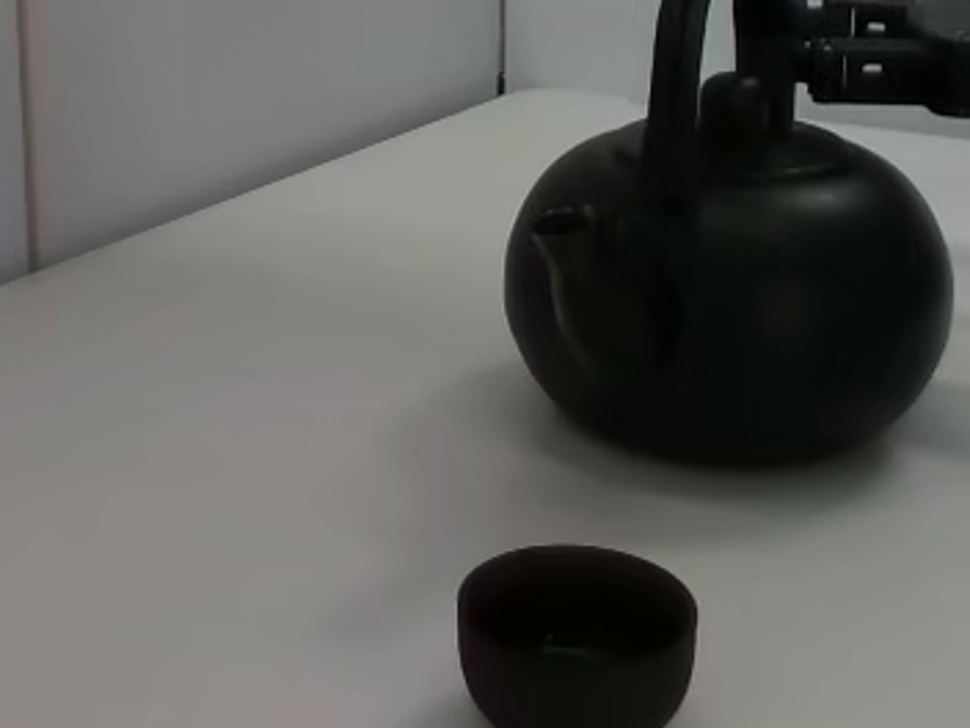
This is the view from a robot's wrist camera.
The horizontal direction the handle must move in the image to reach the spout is left.
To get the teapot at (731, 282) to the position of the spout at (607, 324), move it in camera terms 0.03 m to the left, 0.01 m down and 0.01 m back.
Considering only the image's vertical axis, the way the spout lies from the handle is down.
